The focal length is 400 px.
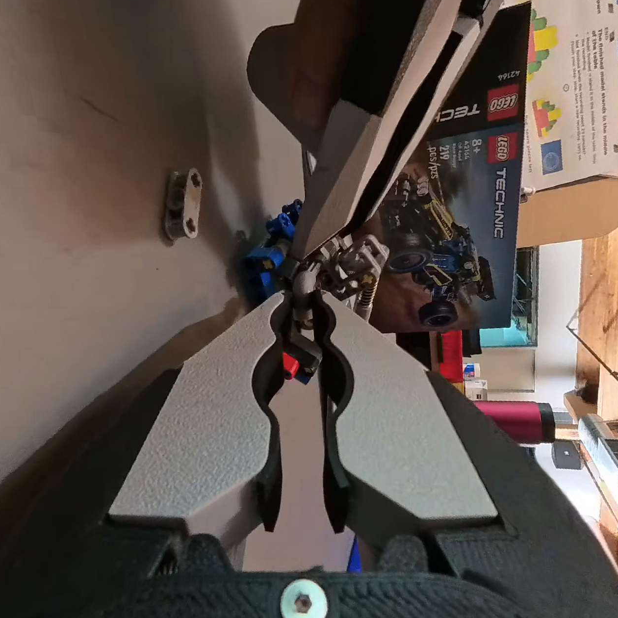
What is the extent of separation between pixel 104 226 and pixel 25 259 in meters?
0.024

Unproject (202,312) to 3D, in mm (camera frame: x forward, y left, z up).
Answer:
(141, 38, -2)

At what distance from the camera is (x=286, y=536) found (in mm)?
195

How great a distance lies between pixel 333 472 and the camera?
0.070 metres

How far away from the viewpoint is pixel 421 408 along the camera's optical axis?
8.3 centimetres

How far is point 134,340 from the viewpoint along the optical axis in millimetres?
108

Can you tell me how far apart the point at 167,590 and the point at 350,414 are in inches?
1.76

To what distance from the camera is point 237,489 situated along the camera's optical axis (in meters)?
0.066

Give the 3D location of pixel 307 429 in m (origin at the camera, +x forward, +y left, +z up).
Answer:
(0.236, 0.001, -0.075)

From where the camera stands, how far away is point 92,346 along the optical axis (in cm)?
9.5

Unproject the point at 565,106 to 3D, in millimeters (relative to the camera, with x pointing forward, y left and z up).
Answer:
(426, -266, 207)

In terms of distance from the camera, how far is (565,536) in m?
0.060

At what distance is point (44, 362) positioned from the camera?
0.083 m

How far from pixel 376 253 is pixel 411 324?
258 mm

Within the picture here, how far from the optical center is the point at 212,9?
0.165 m
